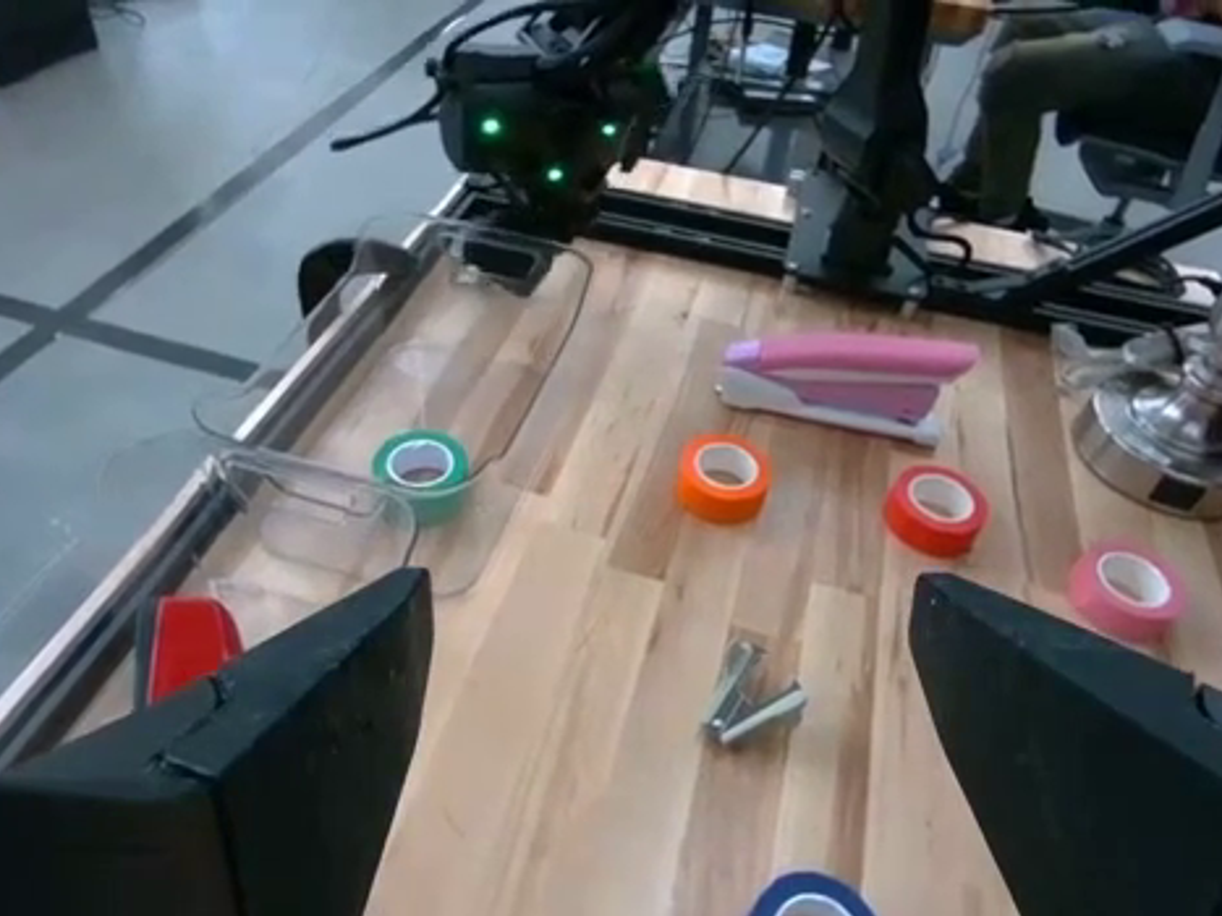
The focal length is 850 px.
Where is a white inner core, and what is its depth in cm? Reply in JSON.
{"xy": [1126, 571], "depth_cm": 53.2}
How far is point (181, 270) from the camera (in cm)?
225.3
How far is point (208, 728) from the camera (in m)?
0.065
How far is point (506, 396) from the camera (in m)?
0.643
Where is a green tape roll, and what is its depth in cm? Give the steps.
Position in the image: (422, 467)
Edge pixels: (393, 436), (460, 503)
Size in pixels = √((460 − 393)² + (503 − 436)²) = 95 px
Real size ≈ 6.3 cm
Depth = focal length × real size ÷ size in pixels = 850 × 6.3 ÷ 95 = 56.4 cm
